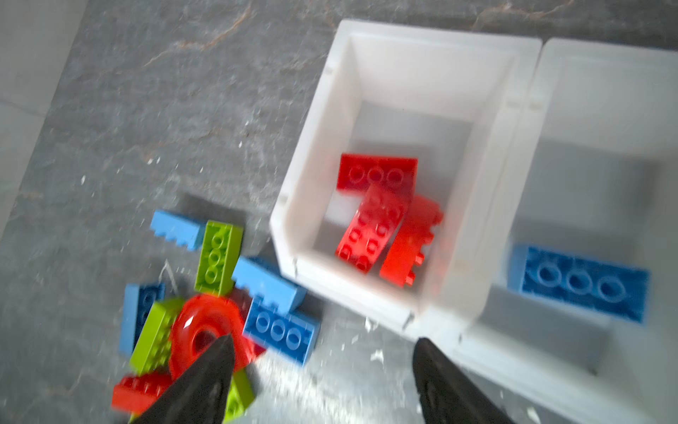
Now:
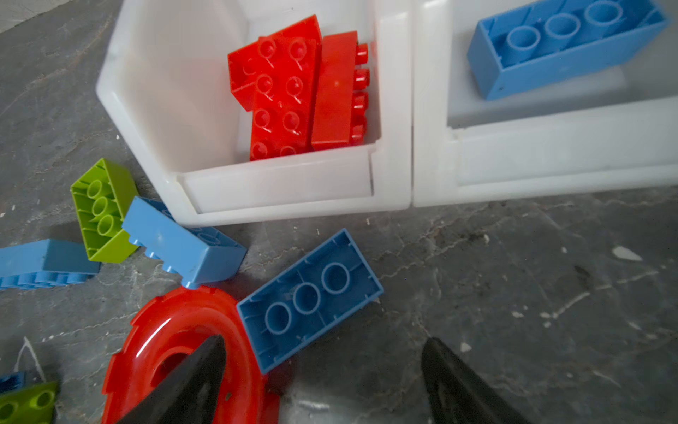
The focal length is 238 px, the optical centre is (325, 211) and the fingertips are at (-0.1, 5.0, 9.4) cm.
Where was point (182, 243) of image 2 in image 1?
[277, 288]
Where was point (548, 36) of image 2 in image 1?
[565, 283]
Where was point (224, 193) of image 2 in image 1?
[317, 276]
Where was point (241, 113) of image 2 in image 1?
[336, 191]
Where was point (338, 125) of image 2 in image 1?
[400, 271]
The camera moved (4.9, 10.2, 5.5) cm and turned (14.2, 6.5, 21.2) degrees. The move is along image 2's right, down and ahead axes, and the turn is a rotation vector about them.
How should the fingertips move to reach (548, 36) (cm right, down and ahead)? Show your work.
Same point in image 1: (565, 283)
Lens distortion: small
Corrected for the turn = (565, 283) rotated by (-14.2, -6.5, -21.2) degrees = (547, 253)
Shift in y = 253 - 36 = 217 px
Pixels from centre = 253 - 211 = 42 px
Depth = (focal length * move down - pixels from centre * move ahead) / shift = (238 * 10.2 - 42 * 5.5) / 217 = (2427.6 - 231) / 217 = 2196.6 / 217 = 10.1 cm
Right of the camera: about 9.5 cm
Down from the camera: about -7.0 cm
Offset = (right, down, depth) - fingertips = (9.5, -7.0, 10.1) - (-0.1, 5.0, 9.4) = (9.6, -12.0, 0.7) cm
Between the fingers? no
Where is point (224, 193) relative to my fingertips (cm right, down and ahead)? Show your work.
Same point in image 1: (317, 276)
Lens distortion: small
Corrected for the turn = (317, 276) rotated by (-14.2, -6.5, -21.2) degrees = (327, 348)
Shift in y = 348 - 193 = 155 px
Pixels from centre = 348 - 211 = 137 px
Depth = (focal length * move down - pixels from centre * move ahead) / shift = (238 * 10.2 - 137 * 5.5) / 155 = (2427.6 - 753.5) / 155 = 1674.1 / 155 = 10.8 cm
Right of the camera = (x - centre x) * depth / focal length = (224 - 325) * 10.8 / 238 = -4.6 cm
Down from the camera = (y - centre y) * depth / focal length = (193 - 211) * 10.8 / 238 = -0.8 cm
Offset = (right, down, depth) - fingertips = (-4.6, -0.8, 10.8) - (-0.1, 5.0, 9.4) = (-4.5, -5.8, 1.4) cm
Between the fingers? no
